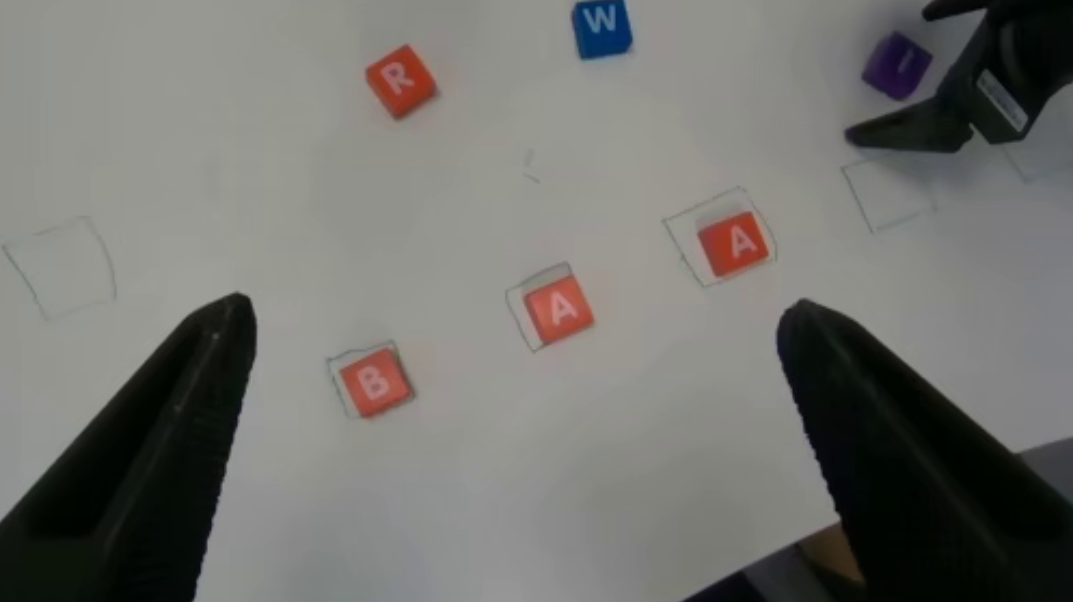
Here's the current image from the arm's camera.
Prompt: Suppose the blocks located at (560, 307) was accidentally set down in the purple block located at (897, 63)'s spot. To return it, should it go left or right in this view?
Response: left

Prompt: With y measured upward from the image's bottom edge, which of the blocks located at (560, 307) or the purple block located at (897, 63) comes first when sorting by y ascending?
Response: the blocks

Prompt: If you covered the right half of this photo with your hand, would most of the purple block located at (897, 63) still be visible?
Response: no

